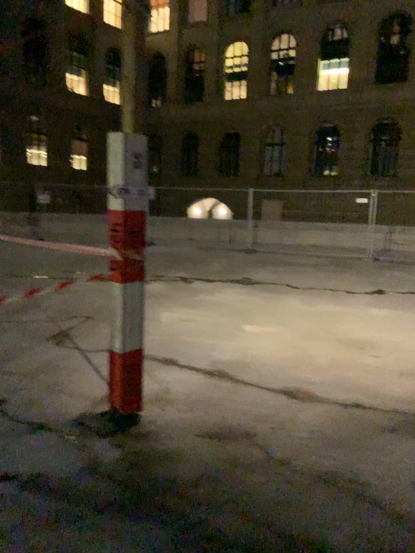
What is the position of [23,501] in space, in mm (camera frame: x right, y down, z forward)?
(-955, 1206, 2420)

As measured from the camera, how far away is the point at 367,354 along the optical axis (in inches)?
187

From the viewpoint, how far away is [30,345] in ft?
16.3

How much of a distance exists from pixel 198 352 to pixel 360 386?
1.66m

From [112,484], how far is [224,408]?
48.7 inches

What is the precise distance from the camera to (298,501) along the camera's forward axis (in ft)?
8.05

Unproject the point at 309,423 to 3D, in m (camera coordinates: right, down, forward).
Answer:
(0.75, 1.12, 3.40)

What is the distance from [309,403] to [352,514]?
140cm

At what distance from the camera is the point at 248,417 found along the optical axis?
348cm

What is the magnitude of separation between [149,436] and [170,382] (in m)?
0.99

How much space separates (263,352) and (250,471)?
2164 mm

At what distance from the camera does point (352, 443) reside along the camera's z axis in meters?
3.12

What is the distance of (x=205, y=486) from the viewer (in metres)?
2.59

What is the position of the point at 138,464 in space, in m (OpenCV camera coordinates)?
(-0.41, 1.17, 2.79)

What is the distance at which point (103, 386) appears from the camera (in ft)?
12.8

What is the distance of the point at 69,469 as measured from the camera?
2.72 m

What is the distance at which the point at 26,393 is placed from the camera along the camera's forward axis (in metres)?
3.83
